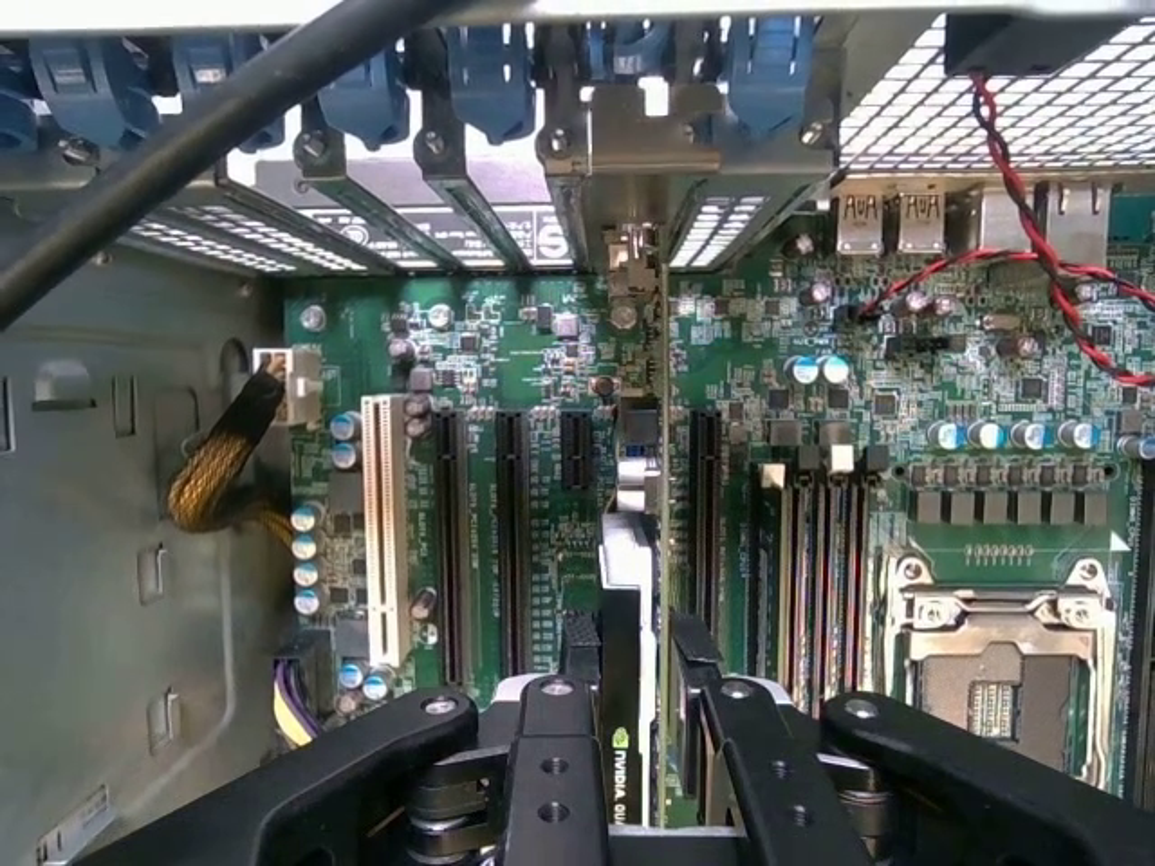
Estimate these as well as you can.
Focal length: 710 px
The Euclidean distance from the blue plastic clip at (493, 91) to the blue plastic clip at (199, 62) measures 4.2 centimetres.
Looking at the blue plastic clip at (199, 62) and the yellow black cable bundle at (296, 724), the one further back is the yellow black cable bundle.
